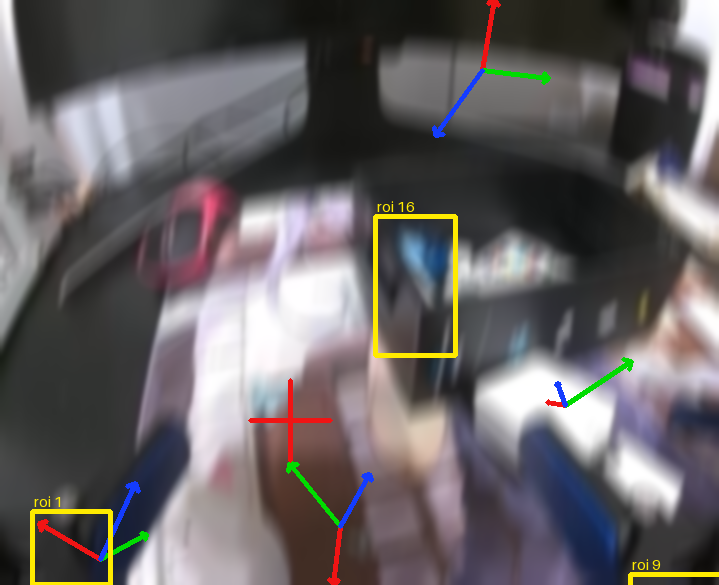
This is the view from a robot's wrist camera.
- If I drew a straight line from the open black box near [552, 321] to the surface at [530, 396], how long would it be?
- Somewhere around 3.5 cm.
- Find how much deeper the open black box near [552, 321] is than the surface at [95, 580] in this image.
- The open black box near [552, 321] is 12.1 cm farther back.
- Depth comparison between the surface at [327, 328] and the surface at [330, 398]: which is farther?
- Farther: the surface at [327, 328]
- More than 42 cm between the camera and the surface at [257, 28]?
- Nope
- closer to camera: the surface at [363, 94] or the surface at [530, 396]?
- That would be the surface at [530, 396].
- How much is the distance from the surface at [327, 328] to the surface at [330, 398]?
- I get 4.9 cm.
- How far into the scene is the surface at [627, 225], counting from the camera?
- Around 21.4 cm.
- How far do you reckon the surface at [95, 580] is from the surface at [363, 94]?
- Approximately 49.0 cm.
